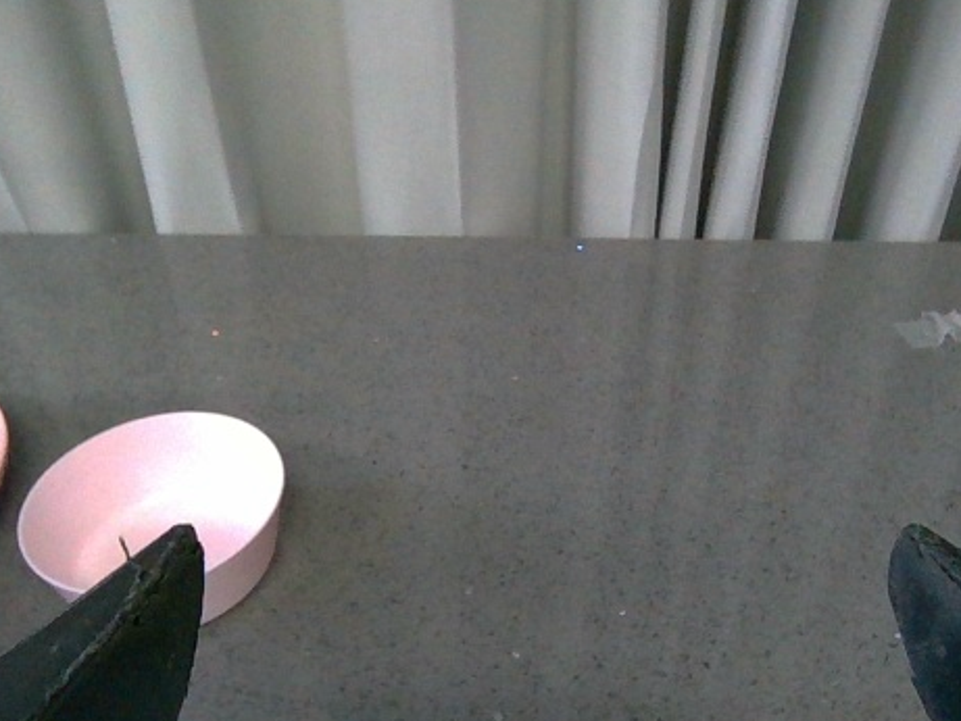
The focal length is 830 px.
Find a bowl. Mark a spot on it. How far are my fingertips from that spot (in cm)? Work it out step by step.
Where the fingertips would meet: pixel (543, 548), depth ~ 10.0 cm
Bowl: pixel (196, 467), depth ~ 43.8 cm
Ahead = object depth - fingertip depth = 43.8 - 10.0 = 33.8 cm
Right of the fingertips ~ -15.6 cm
Down from the fingertips ~ 3.3 cm
Distance = sqrt(ahead**2 + right**2 + down**2) = sqrt(33.8**2 + (-15.6)**2 + 3.3**2) = 37.4 cm
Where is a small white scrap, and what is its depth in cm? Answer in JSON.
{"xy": [924, 332], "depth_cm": 59.1}
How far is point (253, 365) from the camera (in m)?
0.560
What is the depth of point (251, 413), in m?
0.513
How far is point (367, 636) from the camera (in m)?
0.369
